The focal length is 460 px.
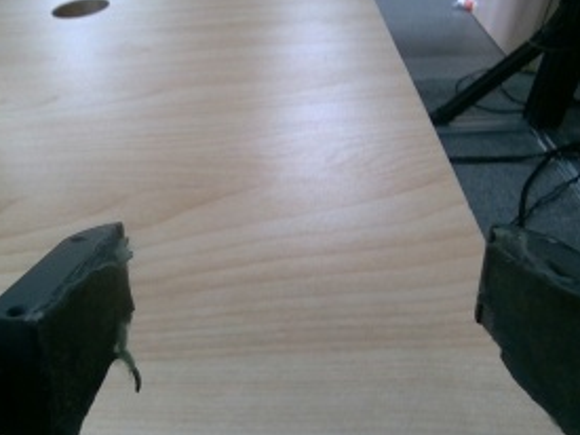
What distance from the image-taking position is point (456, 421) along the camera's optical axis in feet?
0.427

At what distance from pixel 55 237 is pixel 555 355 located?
0.592 feet

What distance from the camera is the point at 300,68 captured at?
290mm

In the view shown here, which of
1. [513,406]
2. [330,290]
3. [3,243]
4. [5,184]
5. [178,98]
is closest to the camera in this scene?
[513,406]

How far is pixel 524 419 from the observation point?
0.130 m

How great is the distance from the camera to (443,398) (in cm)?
13.5

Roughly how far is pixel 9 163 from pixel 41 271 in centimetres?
18.8

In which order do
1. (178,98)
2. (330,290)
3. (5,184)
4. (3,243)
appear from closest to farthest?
(330,290) → (3,243) → (5,184) → (178,98)

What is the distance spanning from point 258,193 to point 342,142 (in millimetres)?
55

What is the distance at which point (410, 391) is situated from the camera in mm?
136

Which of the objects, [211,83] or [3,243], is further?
[211,83]

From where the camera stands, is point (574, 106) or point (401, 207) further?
point (574, 106)

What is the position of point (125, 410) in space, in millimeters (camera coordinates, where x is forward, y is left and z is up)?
(133, 49, -58)

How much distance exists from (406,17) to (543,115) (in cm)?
90.5

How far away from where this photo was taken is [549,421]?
129 millimetres

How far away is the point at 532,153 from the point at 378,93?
1.177 m

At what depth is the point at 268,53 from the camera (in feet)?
1.008

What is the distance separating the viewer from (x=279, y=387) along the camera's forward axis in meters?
0.138

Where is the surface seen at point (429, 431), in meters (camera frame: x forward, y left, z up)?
(0.128, -0.038, -0.059)

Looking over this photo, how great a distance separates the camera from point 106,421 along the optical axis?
131mm

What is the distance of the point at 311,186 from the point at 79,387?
147 millimetres

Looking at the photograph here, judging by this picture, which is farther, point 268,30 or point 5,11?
point 5,11

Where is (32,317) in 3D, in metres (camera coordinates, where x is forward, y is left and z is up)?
(0.061, 0.035, -0.014)
